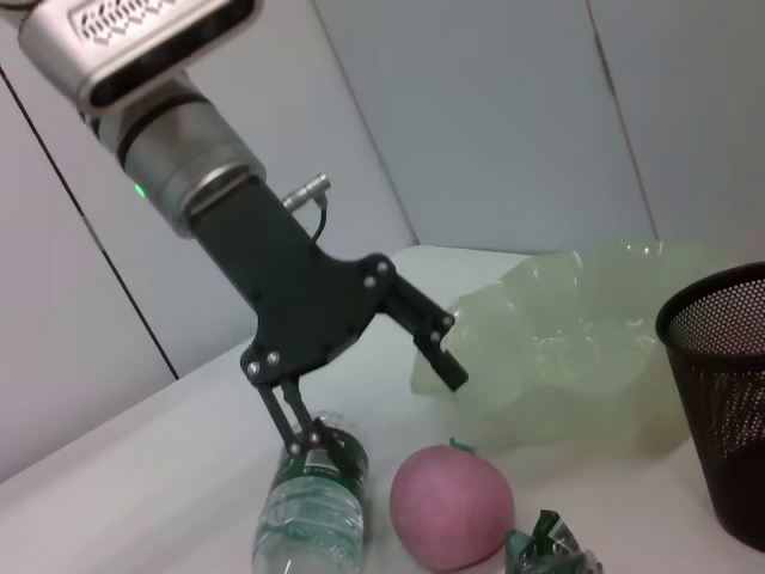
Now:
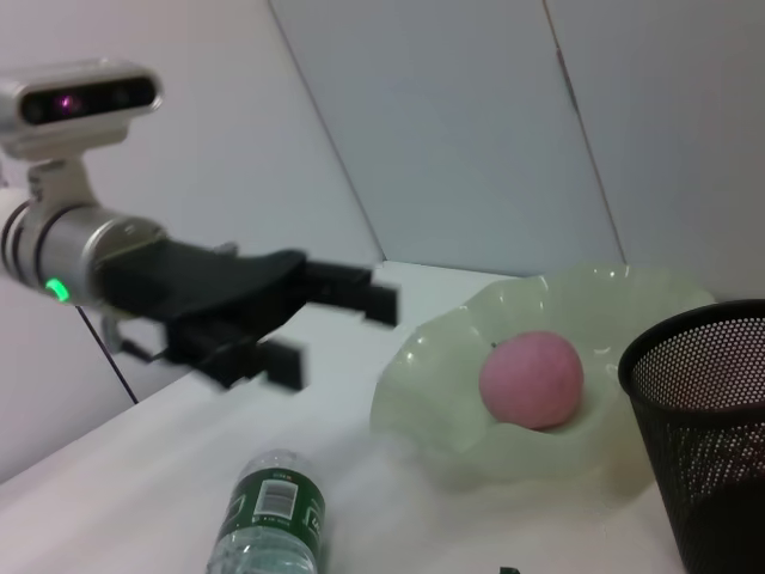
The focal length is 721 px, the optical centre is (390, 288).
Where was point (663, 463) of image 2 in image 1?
[699, 410]
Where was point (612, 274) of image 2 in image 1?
[646, 250]
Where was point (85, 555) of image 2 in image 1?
[137, 513]
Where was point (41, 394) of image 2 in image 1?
[86, 367]
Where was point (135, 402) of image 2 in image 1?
[176, 378]
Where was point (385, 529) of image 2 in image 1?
hidden
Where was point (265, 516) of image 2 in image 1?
[316, 467]
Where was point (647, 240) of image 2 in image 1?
[679, 218]
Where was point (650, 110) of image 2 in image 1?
[685, 89]
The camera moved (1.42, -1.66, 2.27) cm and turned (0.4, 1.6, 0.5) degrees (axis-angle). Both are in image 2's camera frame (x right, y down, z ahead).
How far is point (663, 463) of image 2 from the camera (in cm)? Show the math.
In image 1: (699, 410)
Lens distortion: small
Corrected for the turn = (699, 410) rotated by (-0.4, -1.6, -0.5) degrees = (677, 411)
Disparity in y = 411 − 463 = -52 px
Pixels from centre = 411 − 288 = 123 px
Depth = (focal length × move down − pixels from centre × move ahead) ÷ disparity = (721 × (-1.66) − 123 × 2.27) ÷ (-52) = (-1196.86 − 279.21) ÷ (-52) = -1476.07 ÷ (-52) = 28.4 cm
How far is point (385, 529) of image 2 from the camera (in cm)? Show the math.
In image 1: hidden, so can't triangulate
Estimated depth ≈ 44.4 cm
